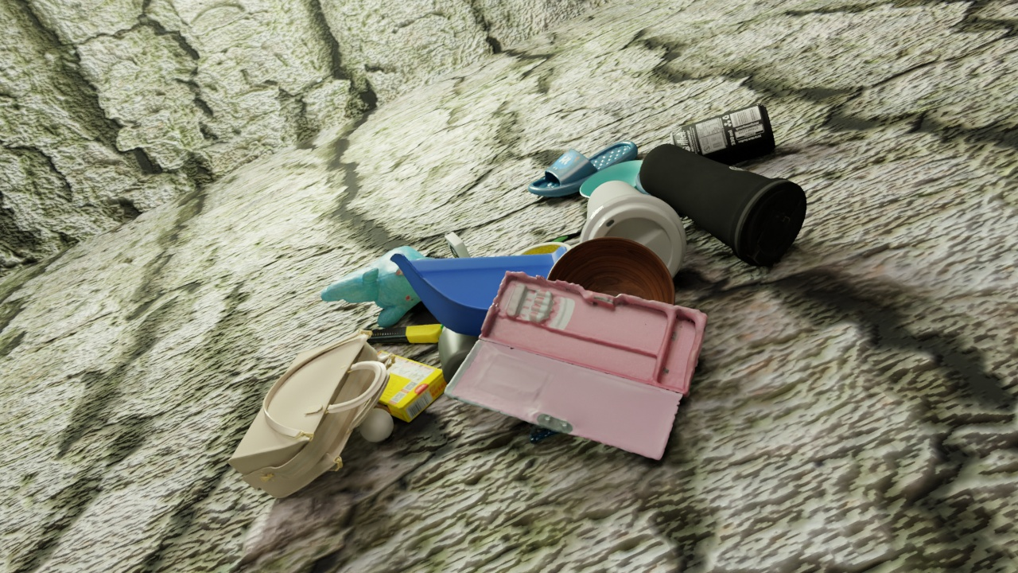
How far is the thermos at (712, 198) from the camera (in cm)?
91.8
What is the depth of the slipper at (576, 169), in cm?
131.7
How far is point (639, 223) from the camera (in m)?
0.915
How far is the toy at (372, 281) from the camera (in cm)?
112.9
